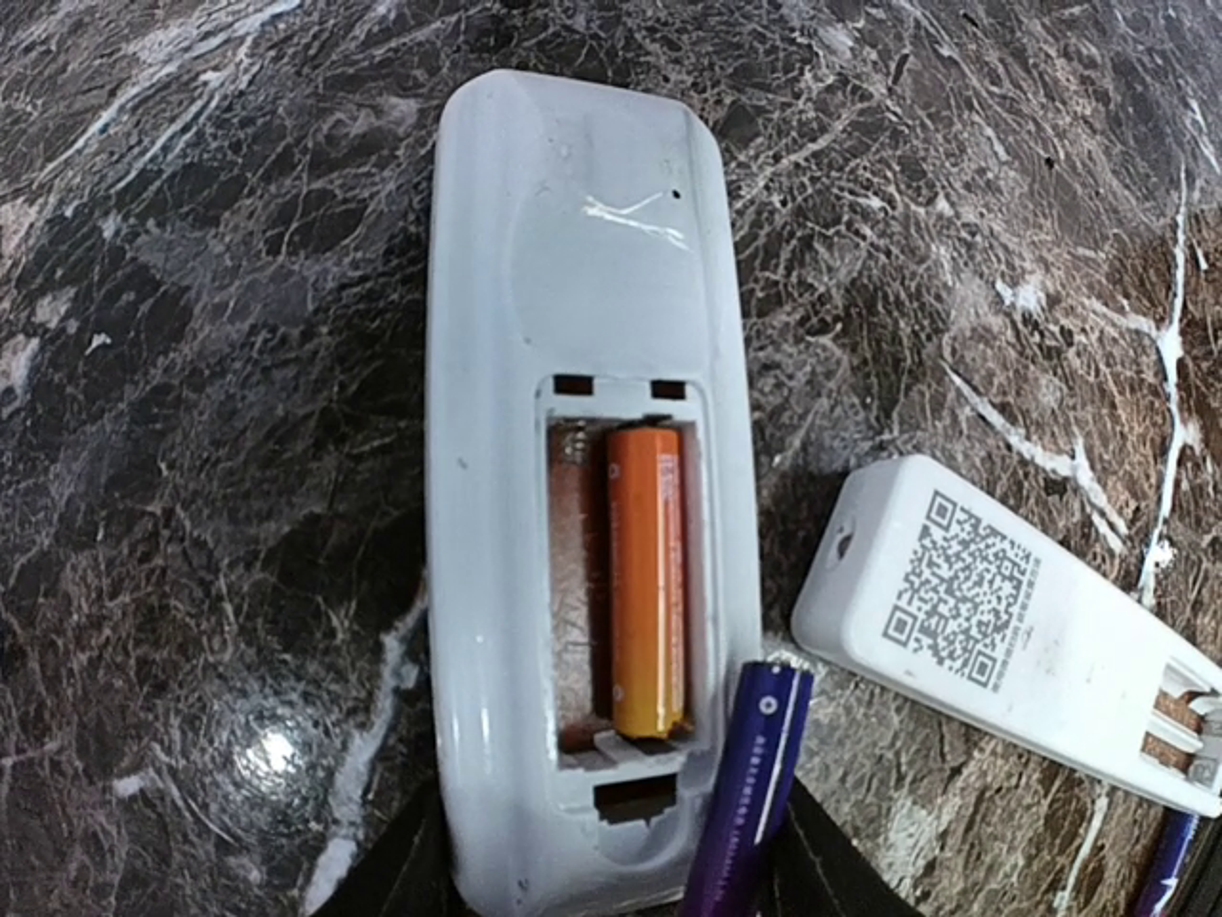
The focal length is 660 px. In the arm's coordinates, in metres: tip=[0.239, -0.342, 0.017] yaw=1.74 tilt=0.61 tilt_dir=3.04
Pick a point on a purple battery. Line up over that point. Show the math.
Purple battery: at (753, 784)
Spot straight below the gripper: (610, 808)
Error right in the image ~ 0.015 m
Error up in the image ~ 0.010 m
Image right, in the arm's axes = (cos(yaw), sin(yaw)) = (cos(1.74), sin(1.74)) = (-0.168, 0.986)
Image up, in the arm's axes = (-sin(yaw), cos(yaw)) = (-0.986, -0.168)
Move = error right * image right + error up * image up = 0.015 * (-0.168, 0.986) + 0.010 * (-0.986, -0.168) = (-0.012, 0.013) m
New position = tip + move = (0.239, -0.342) + (-0.012, 0.013) = (0.227, -0.329) m
Length of the move = sqrt((-0.012)**2 + 0.013**2) = 0.018 m
Lined up before moving (within 0.02 m)? 0.018 < 0.02, so yes
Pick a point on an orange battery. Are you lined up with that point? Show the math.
Orange battery: at (642, 457)
Spot straight below the gripper: (610, 808)
Error right in the image ~ 0.003 m
Error up in the image ~ 0.052 m
Image right, in the arm's axes = (cos(yaw), sin(yaw)) = (cos(1.74), sin(1.74)) = (-0.168, 0.986)
Image up, in the arm's axes = (-sin(yaw), cos(yaw)) = (-0.986, -0.168)
Move = error right * image right + error up * image up = 0.003 * (-0.168, 0.986) + 0.052 * (-0.986, -0.168) = (-0.052, -0.006) m
New position = tip + move = (0.239, -0.342) + (-0.052, -0.006) = (0.187, -0.348) m
Length of the move = sqrt((-0.052)**2 + (-0.006)**2) = 0.052 m
Lined up (within 0.02 m)? 0.052 >= 0.02, so no
